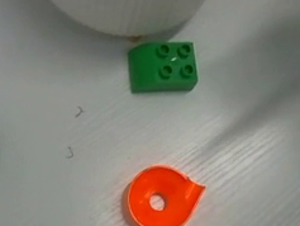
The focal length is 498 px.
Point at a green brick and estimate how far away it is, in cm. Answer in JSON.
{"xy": [163, 66], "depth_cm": 36.2}
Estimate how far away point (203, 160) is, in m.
0.379
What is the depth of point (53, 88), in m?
0.359
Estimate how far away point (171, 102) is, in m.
0.381
